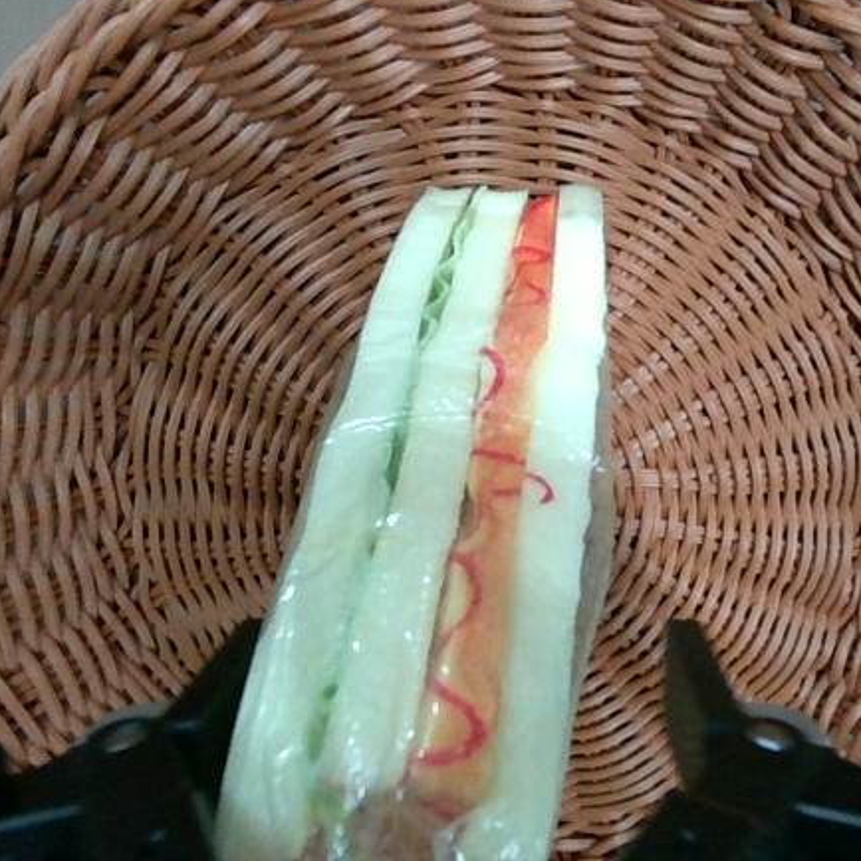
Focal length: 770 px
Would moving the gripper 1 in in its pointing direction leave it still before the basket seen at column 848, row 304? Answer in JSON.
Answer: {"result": true}
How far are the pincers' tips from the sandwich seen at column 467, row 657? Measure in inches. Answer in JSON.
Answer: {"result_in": 1.8}
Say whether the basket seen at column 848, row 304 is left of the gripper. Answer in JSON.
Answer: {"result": false}
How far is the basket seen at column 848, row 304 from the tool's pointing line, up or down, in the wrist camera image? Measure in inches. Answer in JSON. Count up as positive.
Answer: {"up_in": 2.7}
